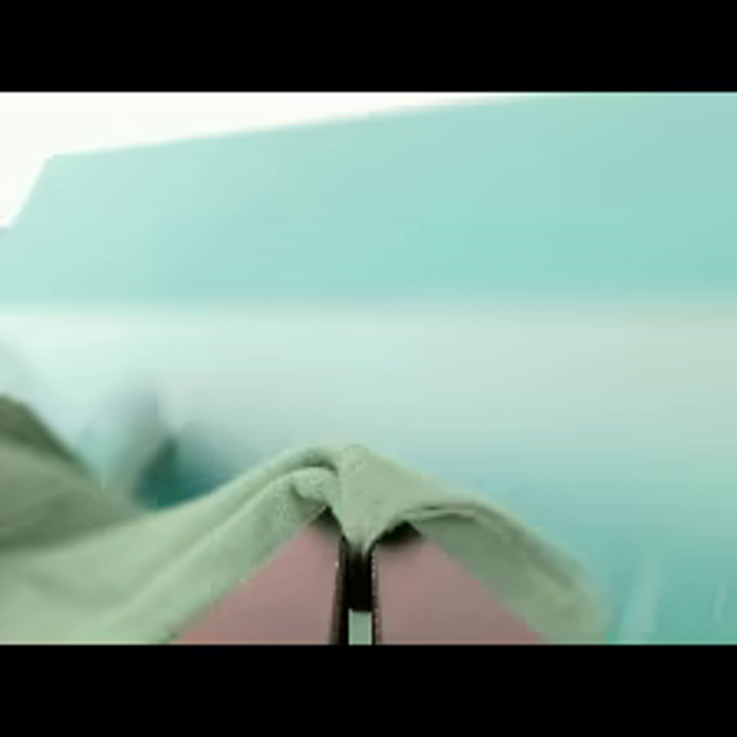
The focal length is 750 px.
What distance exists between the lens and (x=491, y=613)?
0.114m
